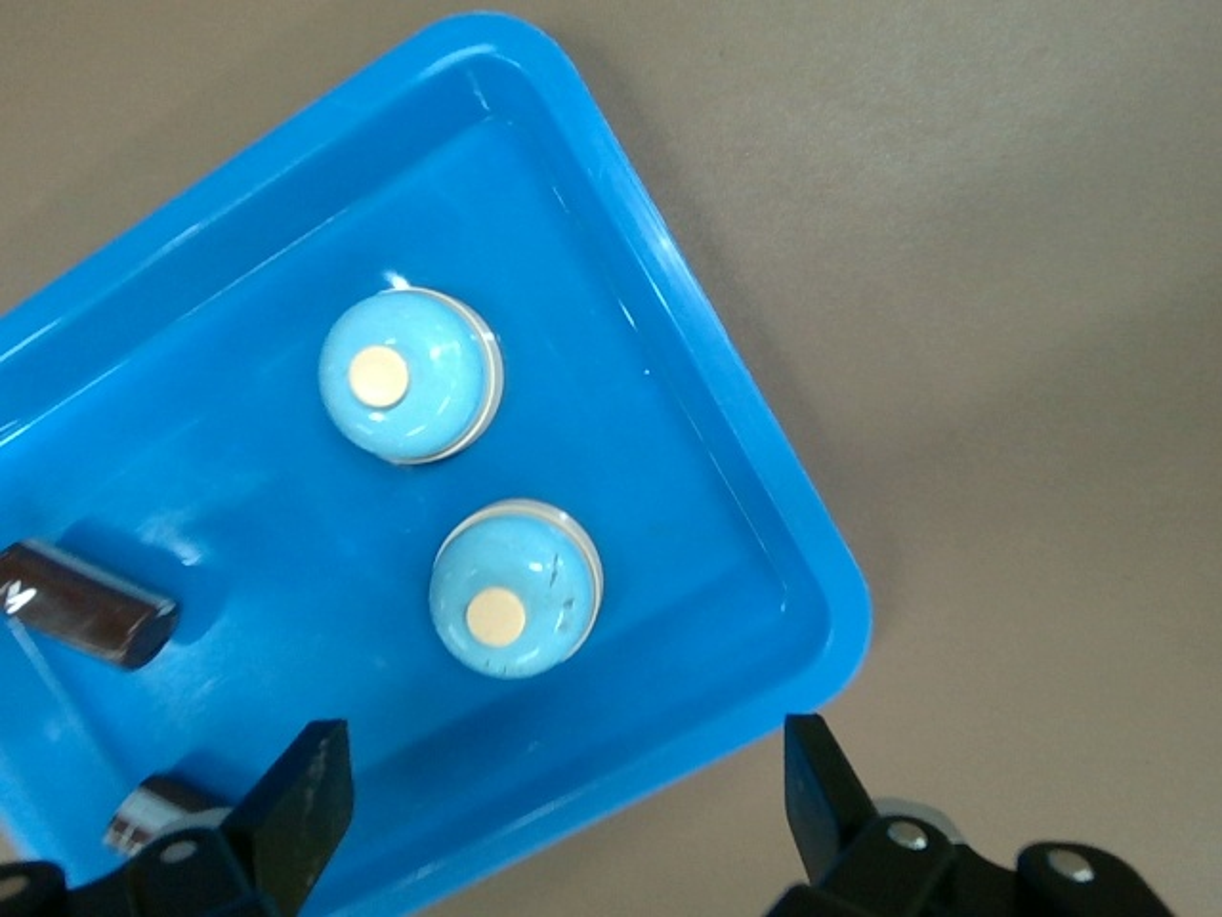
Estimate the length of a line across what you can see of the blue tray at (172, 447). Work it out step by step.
True span ≈ 26.1 cm
Edge pixels: (160, 211), (522, 855)
Apparent span = √((522 − 160)² + (855 − 211)²) = 739 px
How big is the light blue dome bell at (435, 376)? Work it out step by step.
True span ≈ 6.2 cm
Edge pixels: (319, 376), (501, 376)
Apparent span = 501 − 319 = 182 px
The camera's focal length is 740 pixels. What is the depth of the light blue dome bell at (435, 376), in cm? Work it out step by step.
Depth = focal length × true span / apparent span = 740 × 6.2 / 182 = 25.2 cm
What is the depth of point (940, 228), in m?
0.266
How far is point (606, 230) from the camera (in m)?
0.254
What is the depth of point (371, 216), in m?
0.277
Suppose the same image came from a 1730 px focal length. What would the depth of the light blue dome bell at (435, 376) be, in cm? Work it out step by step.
Depth = focal length × true span / apparent span = 1730 × 6.2 / 182 = 58.9 cm
